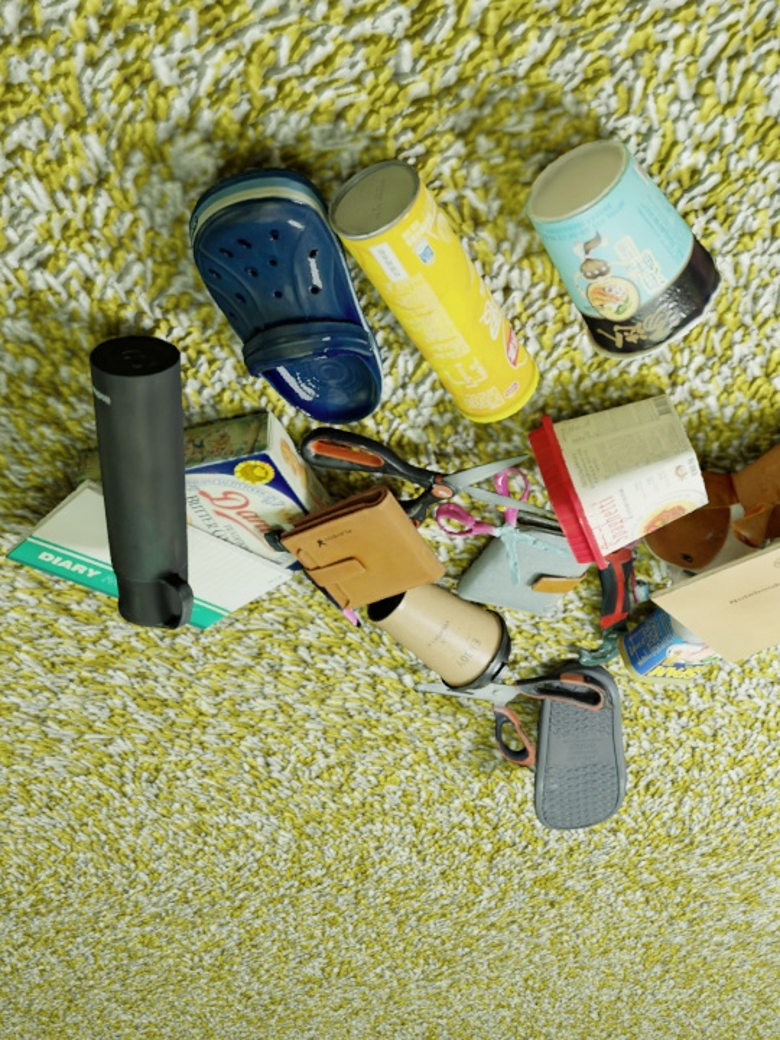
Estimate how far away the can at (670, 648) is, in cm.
138.2
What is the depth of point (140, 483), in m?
1.03
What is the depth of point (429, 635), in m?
1.28
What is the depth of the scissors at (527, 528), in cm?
122.1
